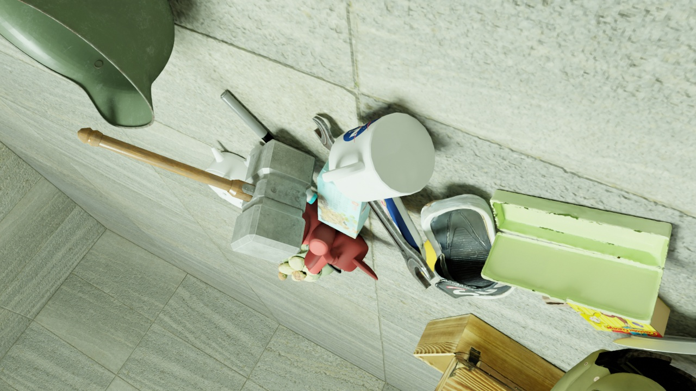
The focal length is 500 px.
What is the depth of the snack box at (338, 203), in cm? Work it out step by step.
Edges: (317, 178), (363, 225)
True size ≈ 10.5 cm
Apparent size = √((363 - 317)² + (225 - 178)²) = 66 px
Distance = focal length · true size / apparent size = 500 · 10.5 / 66 = 79.5 cm
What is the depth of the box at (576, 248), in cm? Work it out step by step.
Edges: (492, 244), (661, 278)
True size ≈ 19.2 cm
Apparent size = √((661 - 492)² + (278 - 244)²) = 172 px
Distance = focal length · true size / apparent size = 500 · 19.2 / 172 = 55.8 cm
